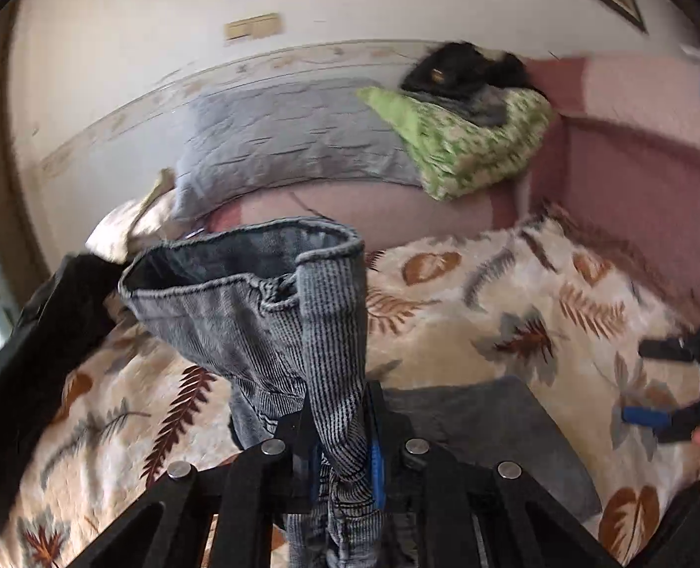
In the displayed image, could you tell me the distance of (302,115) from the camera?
66.1 cm

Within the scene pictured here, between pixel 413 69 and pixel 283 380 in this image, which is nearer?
pixel 283 380

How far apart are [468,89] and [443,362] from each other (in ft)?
2.361

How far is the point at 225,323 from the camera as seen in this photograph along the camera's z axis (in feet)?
0.297

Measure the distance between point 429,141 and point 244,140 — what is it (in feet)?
1.359

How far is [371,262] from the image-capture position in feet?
2.087

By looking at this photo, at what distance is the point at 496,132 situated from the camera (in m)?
0.593

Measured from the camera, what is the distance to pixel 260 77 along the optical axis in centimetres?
75.1

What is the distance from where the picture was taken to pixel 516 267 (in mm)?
532

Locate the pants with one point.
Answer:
(291, 307)

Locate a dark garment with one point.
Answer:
[34, 366]

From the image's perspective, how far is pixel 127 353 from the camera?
418 millimetres

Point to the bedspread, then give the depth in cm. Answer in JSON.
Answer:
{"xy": [490, 296], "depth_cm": 45.9}

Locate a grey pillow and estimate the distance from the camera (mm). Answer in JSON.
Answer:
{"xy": [282, 138], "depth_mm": 627}

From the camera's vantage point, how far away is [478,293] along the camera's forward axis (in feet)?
1.546

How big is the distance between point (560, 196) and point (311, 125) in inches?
28.49

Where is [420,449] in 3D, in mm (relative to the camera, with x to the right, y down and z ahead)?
(19, 44, 72)

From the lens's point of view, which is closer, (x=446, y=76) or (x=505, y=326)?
(x=505, y=326)

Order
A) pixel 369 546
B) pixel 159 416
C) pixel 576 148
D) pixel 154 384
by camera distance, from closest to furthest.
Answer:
pixel 369 546 < pixel 159 416 < pixel 154 384 < pixel 576 148

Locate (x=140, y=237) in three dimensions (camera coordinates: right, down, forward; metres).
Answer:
(-0.527, -0.130, 0.633)

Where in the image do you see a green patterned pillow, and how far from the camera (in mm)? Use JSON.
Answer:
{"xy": [470, 138], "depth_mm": 569}

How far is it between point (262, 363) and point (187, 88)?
1024mm
